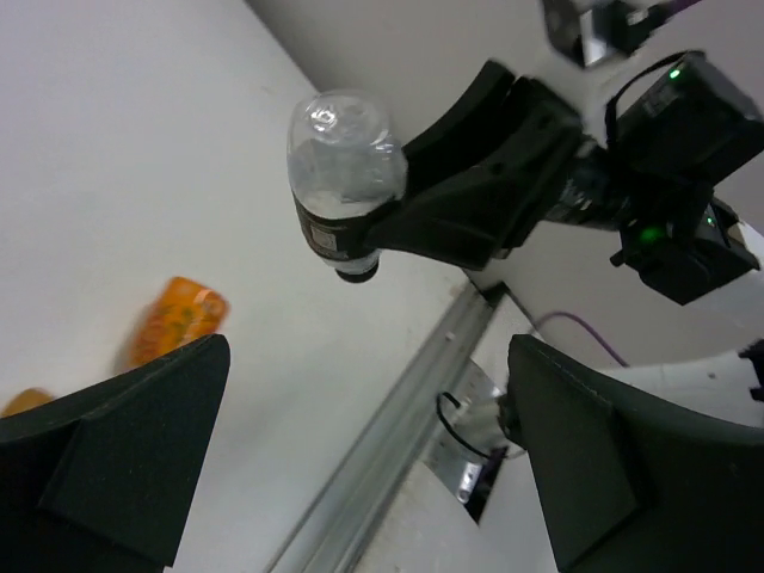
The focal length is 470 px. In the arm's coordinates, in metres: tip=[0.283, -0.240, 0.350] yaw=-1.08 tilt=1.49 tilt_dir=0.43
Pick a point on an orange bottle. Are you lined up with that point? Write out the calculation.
Orange bottle: at (189, 310)
Spot straight below the gripper: (123, 500)
Offset right in the image: about -0.002 m
Offset up in the image: about 0.147 m
Image right, in the arm's axes = (cos(yaw), sin(yaw)) = (cos(-1.08), sin(-1.08)) = (0.471, -0.882)
Image up, in the arm's axes = (-sin(yaw), cos(yaw)) = (0.882, 0.471)
Move = offset right * image right + offset up * image up = -0.002 * (0.471, -0.882) + 0.147 * (0.882, 0.471) = (0.129, 0.071) m
New position = tip + move = (0.283, -0.240) + (0.129, 0.071) = (0.412, -0.169) m
Distance to move = sqrt(0.129^2 + 0.071^2) = 0.147 m
Lined up (within 0.02 m)? 0.147 >= 0.02, so no
